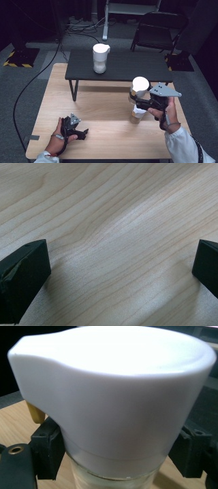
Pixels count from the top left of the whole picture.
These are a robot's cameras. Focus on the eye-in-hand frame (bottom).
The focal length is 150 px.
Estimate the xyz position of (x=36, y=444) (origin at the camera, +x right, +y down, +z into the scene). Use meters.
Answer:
(-0.034, 0.017, 0.067)

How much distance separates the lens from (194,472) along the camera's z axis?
77 mm

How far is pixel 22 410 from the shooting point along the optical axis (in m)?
0.43

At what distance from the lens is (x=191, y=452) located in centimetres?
7.3

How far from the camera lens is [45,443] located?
0.218ft

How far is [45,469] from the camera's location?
70mm

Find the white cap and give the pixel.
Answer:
[116,394]

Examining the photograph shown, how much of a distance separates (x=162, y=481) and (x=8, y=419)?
0.41 meters

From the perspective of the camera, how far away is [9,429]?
14.51 inches

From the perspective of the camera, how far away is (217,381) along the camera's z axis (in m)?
1.56

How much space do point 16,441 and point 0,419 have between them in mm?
104

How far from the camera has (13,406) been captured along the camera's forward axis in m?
0.44

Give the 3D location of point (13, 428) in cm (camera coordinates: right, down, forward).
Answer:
(-25.2, 5.7, 37.3)
